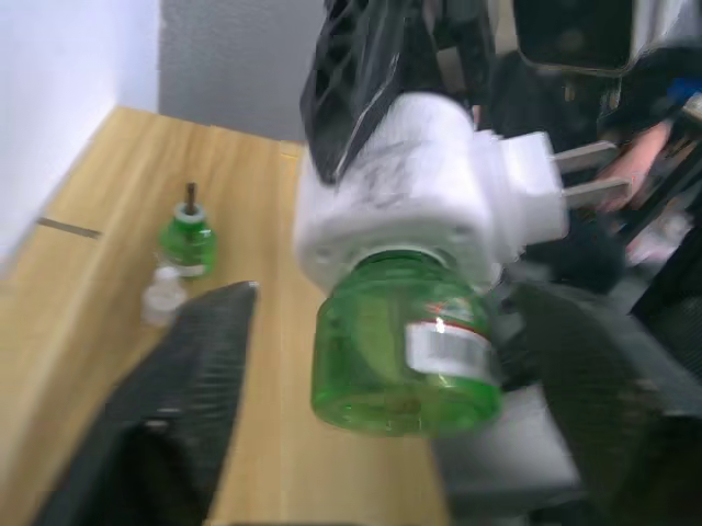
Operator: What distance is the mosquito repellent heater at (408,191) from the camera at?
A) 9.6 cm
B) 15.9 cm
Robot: A
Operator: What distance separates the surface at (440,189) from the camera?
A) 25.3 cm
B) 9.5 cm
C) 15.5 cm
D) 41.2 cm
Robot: B
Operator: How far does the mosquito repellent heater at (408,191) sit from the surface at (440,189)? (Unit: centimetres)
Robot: 0.7 cm
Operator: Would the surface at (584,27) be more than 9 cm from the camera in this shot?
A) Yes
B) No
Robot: A
